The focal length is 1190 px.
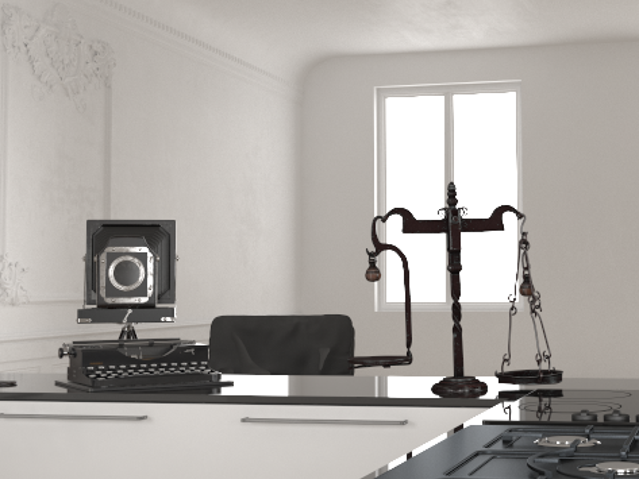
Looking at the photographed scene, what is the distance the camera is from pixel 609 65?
13027mm

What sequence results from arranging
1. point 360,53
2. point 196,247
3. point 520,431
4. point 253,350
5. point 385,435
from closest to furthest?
point 520,431 < point 385,435 < point 253,350 < point 196,247 < point 360,53

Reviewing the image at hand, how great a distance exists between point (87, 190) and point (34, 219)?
0.77m

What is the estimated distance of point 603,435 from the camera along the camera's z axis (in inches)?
70.0

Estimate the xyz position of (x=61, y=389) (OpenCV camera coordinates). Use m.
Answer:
(-0.61, 0.36, 2.96)

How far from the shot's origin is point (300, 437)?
266cm

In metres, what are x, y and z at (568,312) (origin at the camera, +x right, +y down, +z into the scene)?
(2.76, 0.81, 13.09)

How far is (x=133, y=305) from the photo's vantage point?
21.9 feet

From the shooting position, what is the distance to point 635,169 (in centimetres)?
1290

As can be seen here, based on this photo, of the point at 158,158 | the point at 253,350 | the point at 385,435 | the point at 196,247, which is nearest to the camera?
the point at 385,435

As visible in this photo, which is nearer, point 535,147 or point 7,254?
point 7,254

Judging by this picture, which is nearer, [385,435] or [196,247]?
[385,435]

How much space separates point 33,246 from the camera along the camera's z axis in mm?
8862

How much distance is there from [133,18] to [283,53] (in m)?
3.20

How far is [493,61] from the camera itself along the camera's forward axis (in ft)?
44.2

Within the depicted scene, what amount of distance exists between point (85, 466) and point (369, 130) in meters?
11.3

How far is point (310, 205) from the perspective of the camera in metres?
14.1

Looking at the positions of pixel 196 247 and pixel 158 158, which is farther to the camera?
pixel 196 247

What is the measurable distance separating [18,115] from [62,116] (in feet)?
1.93

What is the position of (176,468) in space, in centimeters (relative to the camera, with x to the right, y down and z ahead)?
(-32, 52, 275)

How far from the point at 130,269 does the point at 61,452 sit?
3.87 m

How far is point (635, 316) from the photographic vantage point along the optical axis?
12843 mm

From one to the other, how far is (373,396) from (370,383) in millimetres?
323
